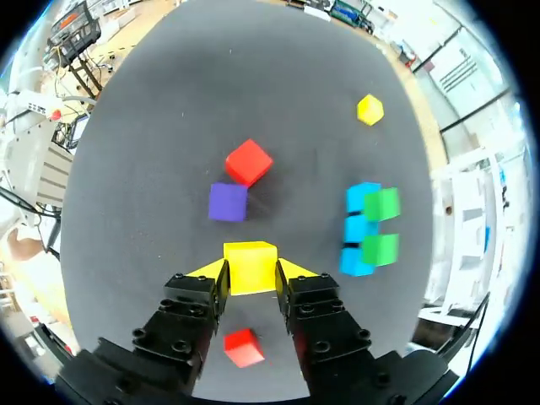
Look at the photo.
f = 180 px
### In standard pixel coordinates, does the yellow cube at column 369, row 111 have a smaller x-coordinate than the purple cube at column 228, row 197?
No.

### If the yellow cube at column 369, row 111 were pushed to the left in the image, would it end up nearer the photo's centre?
Yes.

### If the two were slid sideways, each keeping its distance from the camera, until they overlapped in the picture, which of the yellow cube at column 369, row 111 or the green cube at column 380, row 248 would be partly hidden?
The yellow cube.

### For a vector drawn from the purple cube at column 228, row 197 to the green cube at column 380, row 248 in image coordinates, does its horizontal component point right or left?
Right.

### Suppose two copies of the green cube at column 380, row 248 slid sideways at the same speed in opposite directions. Which way, left or right, is the one that exits the photo first going?
Right.

